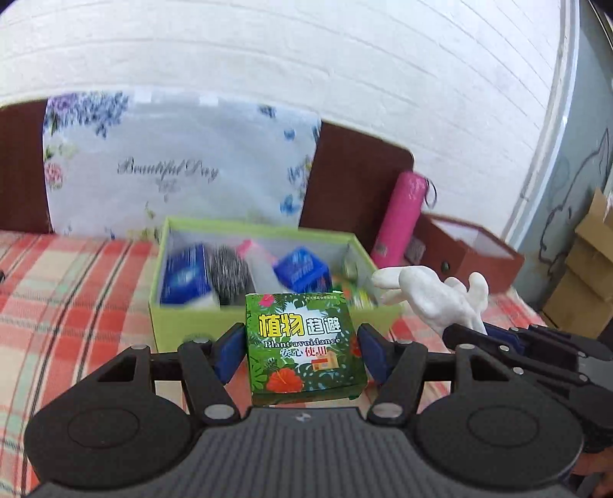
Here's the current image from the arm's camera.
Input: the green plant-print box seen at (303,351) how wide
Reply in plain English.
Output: The estimated width of the green plant-print box seen at (303,351) is 55 mm.
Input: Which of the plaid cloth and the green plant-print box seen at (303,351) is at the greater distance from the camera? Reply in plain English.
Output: Between the plaid cloth and the green plant-print box seen at (303,351), the more distant from the lens is the plaid cloth.
